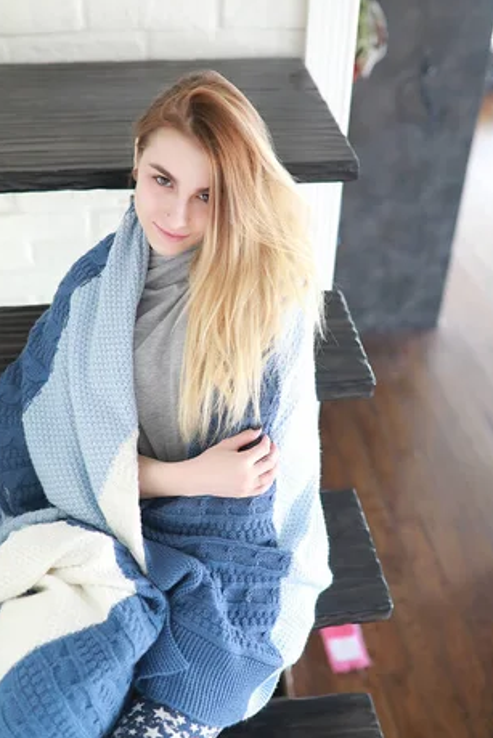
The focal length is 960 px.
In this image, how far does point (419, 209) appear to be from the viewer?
3.09 metres

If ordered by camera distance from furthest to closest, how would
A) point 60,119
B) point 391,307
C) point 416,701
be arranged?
1. point 391,307
2. point 416,701
3. point 60,119

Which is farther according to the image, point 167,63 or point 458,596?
point 458,596

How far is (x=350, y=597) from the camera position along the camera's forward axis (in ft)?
4.70

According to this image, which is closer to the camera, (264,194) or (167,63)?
(264,194)

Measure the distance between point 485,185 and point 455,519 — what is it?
2.15 metres

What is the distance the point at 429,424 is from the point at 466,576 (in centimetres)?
60

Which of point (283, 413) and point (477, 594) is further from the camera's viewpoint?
point (477, 594)

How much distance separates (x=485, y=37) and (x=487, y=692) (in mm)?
1785

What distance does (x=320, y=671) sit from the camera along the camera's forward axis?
7.10 feet

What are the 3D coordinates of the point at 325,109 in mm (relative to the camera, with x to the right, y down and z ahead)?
(119, -392, 1450)

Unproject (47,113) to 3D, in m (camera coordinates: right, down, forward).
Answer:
(-0.30, -0.38, 1.43)

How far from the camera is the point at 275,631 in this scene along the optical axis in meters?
1.21

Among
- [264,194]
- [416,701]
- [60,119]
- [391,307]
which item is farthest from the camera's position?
[391,307]

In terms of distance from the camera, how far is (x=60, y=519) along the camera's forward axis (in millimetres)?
1223

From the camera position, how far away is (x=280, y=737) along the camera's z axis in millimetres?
1468

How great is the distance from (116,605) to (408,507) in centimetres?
160

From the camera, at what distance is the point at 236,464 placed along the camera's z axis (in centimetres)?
115

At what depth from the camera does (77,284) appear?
49.4 inches

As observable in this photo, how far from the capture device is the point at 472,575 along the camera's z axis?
7.87 feet

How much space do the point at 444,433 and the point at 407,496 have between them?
0.31 metres

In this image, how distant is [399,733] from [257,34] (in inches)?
56.3

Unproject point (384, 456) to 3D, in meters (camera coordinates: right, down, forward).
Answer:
(0.39, 0.25, 2.75)
